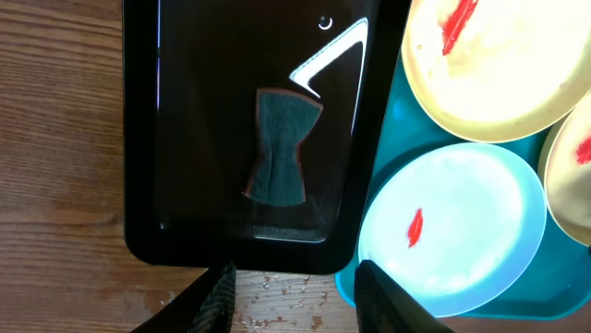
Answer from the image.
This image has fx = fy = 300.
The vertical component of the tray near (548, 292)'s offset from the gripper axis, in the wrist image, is 210 millimetres down.
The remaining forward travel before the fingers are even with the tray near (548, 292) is 176 millimetres.
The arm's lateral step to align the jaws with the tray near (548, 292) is 294 millimetres right.
